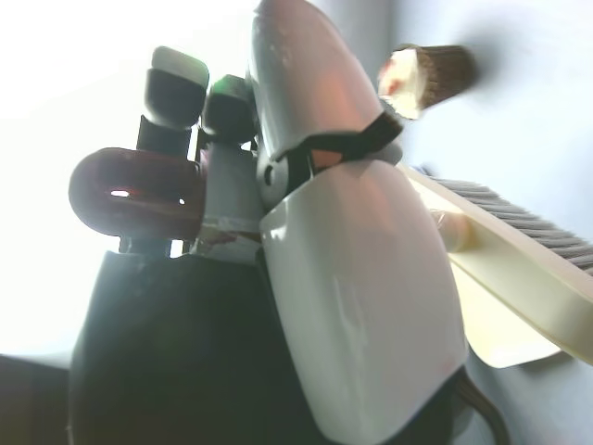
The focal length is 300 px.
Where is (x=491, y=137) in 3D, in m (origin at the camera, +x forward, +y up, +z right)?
(0.244, 0.086, 0.165)

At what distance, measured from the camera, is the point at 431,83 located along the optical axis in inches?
8.93

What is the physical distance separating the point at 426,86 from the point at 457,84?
1.28 inches

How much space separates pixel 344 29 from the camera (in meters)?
0.323

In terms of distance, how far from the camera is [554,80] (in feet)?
0.590

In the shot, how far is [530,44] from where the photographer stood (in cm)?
18.7

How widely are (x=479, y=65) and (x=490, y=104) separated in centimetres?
3.3

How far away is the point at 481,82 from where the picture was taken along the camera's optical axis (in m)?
0.236

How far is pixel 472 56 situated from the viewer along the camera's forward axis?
0.772 ft

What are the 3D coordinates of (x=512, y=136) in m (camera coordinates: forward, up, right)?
(0.224, 0.081, 0.170)

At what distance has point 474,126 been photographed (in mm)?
259

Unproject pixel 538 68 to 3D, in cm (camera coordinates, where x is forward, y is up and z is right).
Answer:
(18.7, 11.5, 16.3)

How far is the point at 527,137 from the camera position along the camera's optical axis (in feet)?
0.696

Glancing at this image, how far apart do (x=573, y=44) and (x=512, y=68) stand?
44 millimetres

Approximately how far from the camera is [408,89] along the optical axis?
236 millimetres

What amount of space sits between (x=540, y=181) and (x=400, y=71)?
138 millimetres

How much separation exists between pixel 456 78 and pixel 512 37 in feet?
0.149
